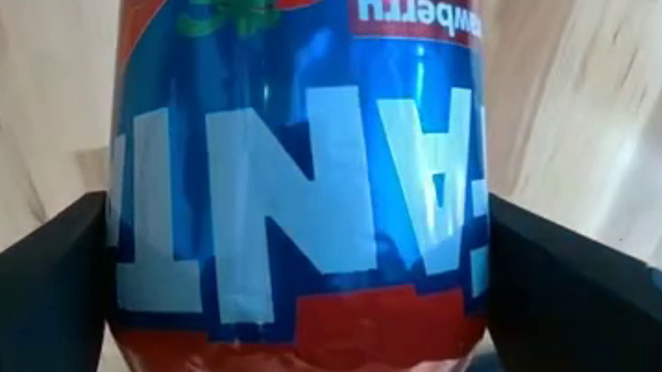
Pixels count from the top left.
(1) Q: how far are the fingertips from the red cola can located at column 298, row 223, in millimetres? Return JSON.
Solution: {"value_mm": 37}
